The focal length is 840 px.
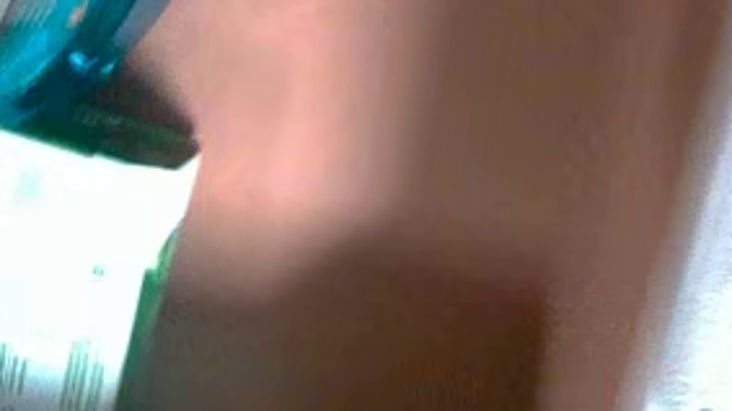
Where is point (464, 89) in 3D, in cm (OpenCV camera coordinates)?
(2.2, -2.6, 18.9)

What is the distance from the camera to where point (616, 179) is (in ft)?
0.63

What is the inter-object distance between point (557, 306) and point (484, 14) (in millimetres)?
72

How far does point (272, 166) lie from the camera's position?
202mm

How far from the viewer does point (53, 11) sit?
5.06 inches

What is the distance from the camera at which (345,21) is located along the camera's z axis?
18.8cm

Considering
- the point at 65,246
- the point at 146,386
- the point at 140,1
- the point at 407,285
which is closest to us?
the point at 140,1

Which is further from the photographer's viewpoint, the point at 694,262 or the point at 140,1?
the point at 694,262

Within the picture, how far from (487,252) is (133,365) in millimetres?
88

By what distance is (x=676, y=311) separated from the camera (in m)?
0.20

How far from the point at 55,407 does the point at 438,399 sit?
0.09 metres

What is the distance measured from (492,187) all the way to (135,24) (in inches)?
3.43

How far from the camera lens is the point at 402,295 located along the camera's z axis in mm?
208

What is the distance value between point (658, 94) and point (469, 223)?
51 millimetres

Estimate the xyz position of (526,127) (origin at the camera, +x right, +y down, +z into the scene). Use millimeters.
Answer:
(36, -18, 190)

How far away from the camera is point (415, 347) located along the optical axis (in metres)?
0.21

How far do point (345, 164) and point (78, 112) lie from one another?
2.49 inches

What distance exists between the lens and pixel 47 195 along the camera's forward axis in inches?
7.05

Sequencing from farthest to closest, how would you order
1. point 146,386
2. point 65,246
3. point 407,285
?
point 146,386
point 407,285
point 65,246

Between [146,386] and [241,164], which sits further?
[146,386]

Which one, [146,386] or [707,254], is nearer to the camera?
[707,254]

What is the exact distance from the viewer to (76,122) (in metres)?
0.19

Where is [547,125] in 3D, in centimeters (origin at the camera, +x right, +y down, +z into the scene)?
(4.1, -1.8, 18.9)
